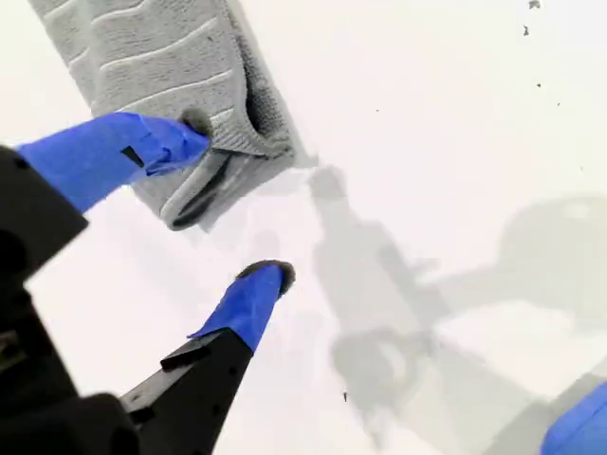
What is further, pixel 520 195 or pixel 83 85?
pixel 83 85

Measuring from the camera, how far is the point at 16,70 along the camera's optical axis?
277 millimetres

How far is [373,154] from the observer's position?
0.20 metres

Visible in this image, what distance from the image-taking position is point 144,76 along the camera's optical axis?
207mm

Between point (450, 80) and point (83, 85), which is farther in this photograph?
point (83, 85)

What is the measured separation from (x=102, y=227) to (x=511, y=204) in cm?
23.5

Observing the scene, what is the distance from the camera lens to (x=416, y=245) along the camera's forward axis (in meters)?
0.20

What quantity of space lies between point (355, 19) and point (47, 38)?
18.9 cm

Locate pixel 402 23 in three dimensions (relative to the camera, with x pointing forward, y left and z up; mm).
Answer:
(182, -40, 86)

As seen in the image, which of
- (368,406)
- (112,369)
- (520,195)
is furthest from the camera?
(112,369)

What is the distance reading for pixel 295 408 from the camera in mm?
254

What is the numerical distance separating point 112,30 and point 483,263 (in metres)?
0.21

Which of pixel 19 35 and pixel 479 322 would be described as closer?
pixel 479 322

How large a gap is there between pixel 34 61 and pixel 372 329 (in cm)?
26.2

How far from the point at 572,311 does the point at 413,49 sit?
130 mm

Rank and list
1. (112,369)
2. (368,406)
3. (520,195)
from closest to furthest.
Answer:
1. (520,195)
2. (368,406)
3. (112,369)

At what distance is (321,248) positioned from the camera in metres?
0.22

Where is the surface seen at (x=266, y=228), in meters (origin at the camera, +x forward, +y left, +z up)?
(0.228, 0.022, -0.001)

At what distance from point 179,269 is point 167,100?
4.03 inches

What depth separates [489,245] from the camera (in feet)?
0.62

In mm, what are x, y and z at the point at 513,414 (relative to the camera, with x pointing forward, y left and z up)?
(205, -99, -90)

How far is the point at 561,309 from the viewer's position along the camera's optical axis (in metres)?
0.18

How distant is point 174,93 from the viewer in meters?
0.20
